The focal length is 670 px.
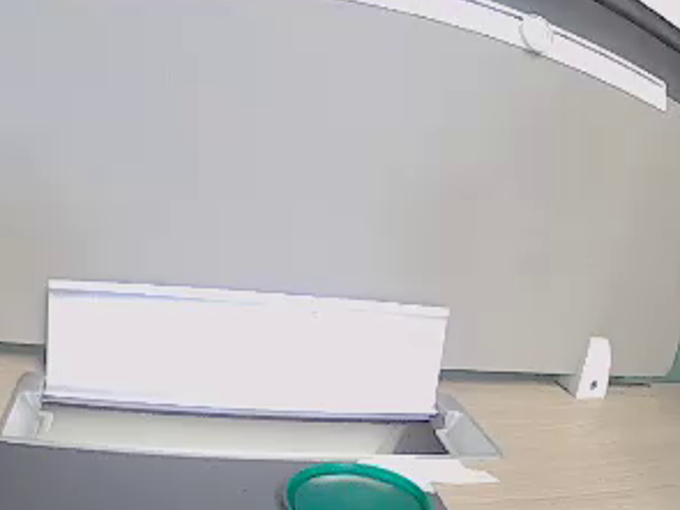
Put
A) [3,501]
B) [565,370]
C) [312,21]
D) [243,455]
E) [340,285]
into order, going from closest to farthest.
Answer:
[3,501] → [243,455] → [312,21] → [340,285] → [565,370]

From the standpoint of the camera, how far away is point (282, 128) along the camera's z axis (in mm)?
475

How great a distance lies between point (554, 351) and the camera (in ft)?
1.901

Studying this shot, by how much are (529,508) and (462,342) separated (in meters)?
0.197

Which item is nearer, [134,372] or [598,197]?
[134,372]

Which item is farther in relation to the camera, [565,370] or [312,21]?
[565,370]

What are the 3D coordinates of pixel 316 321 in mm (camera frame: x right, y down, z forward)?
(-18, 51, 504)

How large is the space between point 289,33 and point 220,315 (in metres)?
0.222

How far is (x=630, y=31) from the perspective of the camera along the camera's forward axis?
55.6 centimetres

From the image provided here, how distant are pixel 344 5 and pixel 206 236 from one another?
0.693ft

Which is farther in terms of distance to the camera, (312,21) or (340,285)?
(340,285)

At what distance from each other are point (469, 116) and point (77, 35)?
31.0 centimetres

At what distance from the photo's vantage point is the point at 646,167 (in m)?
0.556

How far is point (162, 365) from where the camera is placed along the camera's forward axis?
481 mm

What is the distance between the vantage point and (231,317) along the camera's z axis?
488mm

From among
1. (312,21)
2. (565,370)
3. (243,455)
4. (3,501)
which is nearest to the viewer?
(3,501)

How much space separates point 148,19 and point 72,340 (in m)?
0.253

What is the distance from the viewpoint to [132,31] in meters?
0.431

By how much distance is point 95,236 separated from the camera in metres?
0.464

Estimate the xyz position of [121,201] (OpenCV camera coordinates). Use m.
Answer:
(-0.159, -0.041, 0.462)

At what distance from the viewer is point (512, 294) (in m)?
0.553

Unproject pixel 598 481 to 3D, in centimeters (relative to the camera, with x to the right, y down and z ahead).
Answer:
(20.2, 16.1, 42.2)

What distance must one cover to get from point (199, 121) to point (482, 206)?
0.771ft
